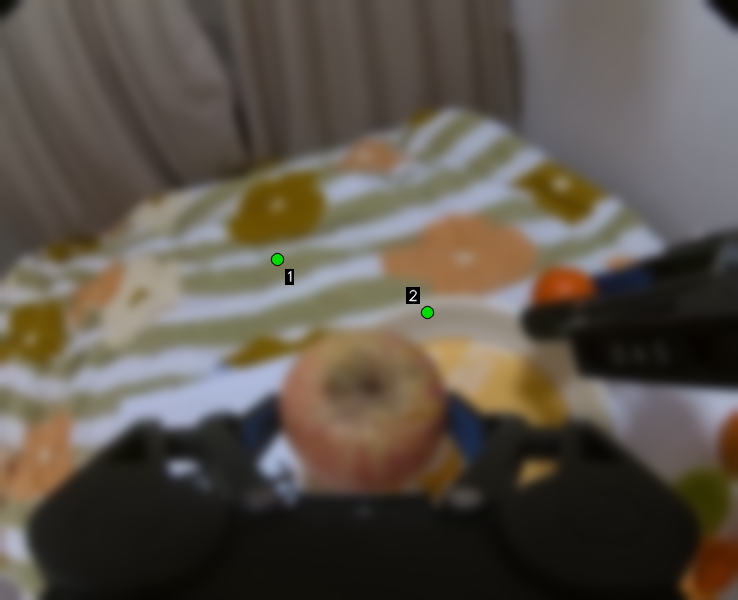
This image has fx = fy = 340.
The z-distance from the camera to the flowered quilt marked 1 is 67.6 centimeters.
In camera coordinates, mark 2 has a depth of 25.0 centimeters.
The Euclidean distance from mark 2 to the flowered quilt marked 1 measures 49.3 centimeters.
